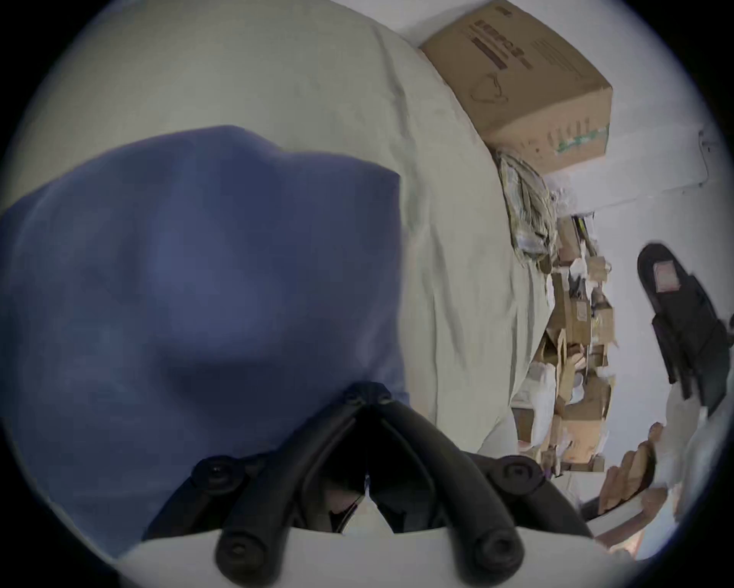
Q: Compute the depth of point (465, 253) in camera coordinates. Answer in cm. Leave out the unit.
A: 22.4
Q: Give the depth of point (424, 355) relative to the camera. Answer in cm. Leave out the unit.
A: 16.0
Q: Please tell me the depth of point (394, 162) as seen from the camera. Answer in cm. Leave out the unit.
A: 17.2
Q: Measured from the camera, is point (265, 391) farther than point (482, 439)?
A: No
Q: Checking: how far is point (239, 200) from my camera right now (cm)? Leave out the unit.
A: 9.2
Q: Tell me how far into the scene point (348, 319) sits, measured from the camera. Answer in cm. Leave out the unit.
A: 12.7
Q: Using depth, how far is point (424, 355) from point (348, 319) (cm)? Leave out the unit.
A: 7.2
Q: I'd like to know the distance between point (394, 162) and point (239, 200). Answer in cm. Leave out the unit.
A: 14.0
